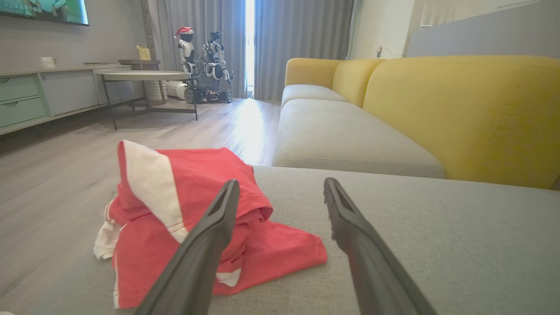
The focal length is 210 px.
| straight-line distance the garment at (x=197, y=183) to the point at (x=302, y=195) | 0.22 m. |
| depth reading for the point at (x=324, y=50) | 3.41 m. |
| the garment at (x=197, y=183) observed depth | 0.20 m. |
